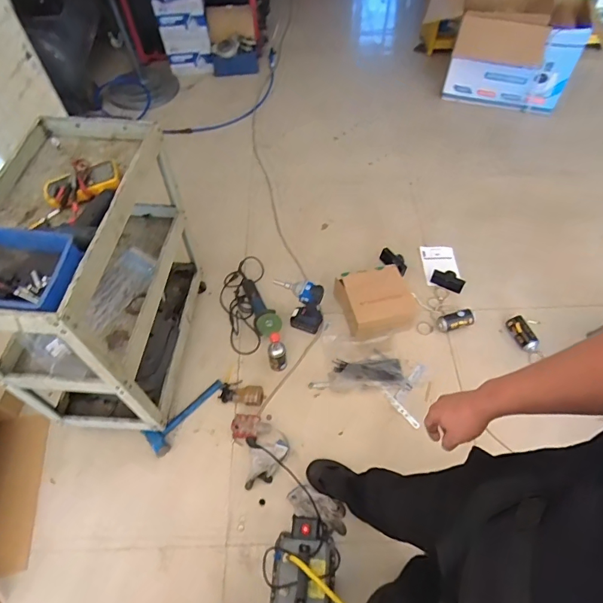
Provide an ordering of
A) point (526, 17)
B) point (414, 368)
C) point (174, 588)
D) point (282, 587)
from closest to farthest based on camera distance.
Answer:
point (282, 587)
point (174, 588)
point (414, 368)
point (526, 17)

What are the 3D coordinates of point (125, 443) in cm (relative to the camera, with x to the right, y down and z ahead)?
(-58.3, 47.0, 138.8)

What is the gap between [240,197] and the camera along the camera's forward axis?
2.007m

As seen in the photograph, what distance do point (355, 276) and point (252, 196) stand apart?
739 millimetres

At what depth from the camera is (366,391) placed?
149.2 centimetres

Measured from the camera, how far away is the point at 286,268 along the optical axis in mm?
1884

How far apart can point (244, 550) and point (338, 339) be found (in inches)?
29.92

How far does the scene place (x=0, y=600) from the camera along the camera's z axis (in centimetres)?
117.6

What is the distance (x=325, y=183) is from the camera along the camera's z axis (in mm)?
2065

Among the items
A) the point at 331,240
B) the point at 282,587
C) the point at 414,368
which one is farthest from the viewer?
the point at 331,240

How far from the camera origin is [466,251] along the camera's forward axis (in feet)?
6.302

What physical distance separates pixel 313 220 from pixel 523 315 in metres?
0.991

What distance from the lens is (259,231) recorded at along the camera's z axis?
1.915 meters

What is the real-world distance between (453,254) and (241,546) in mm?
1422

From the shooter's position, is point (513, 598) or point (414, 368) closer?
point (513, 598)

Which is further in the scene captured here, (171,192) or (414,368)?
(414,368)

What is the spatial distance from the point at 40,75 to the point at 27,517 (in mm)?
1711

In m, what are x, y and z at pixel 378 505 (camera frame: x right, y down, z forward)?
(0.176, 0.464, 0.953)

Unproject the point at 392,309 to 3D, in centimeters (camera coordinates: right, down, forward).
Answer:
(34.7, 3.1, 160.5)

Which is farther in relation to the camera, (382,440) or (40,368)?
(382,440)

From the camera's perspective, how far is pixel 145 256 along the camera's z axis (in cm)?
137.4

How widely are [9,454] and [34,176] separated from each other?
904 mm

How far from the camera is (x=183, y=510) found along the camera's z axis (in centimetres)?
130.1
